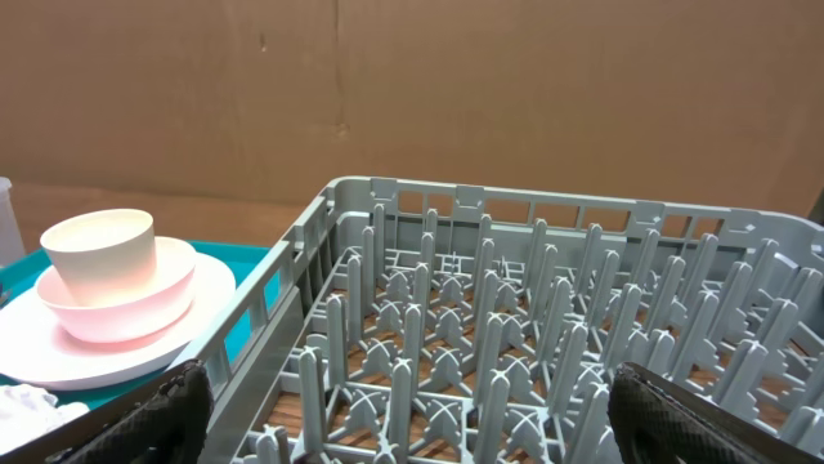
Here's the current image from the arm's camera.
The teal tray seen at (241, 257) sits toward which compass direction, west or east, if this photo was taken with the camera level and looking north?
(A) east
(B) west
B
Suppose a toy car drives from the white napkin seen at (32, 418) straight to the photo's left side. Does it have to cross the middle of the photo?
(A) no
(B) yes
A
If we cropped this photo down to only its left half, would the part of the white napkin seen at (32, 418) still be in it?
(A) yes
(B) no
A
